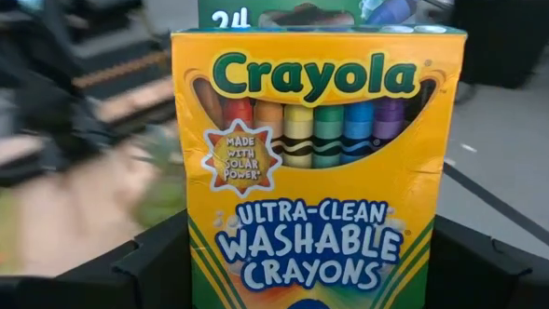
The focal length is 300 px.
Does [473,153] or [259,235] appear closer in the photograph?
[259,235]

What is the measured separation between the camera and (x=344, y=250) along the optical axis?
7.9 centimetres

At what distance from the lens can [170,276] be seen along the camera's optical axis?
0.241 ft

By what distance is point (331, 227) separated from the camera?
7.7 centimetres

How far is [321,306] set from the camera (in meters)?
0.081

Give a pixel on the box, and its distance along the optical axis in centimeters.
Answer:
(312, 168), 7.4 centimeters

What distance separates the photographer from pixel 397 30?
71mm

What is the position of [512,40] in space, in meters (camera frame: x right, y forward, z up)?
(1.451, 1.842, 0.696)

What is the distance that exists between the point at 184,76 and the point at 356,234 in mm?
57

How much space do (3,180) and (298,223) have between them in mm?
734

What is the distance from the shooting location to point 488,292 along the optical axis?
2.56 inches

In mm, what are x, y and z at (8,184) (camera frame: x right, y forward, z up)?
(-520, 593, -59)

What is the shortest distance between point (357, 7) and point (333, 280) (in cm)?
7.5

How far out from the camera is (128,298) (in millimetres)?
56

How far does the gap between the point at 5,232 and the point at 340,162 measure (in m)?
0.670

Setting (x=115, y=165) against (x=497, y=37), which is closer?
(x=115, y=165)

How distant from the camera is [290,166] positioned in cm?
7.4

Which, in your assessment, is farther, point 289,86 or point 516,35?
point 516,35
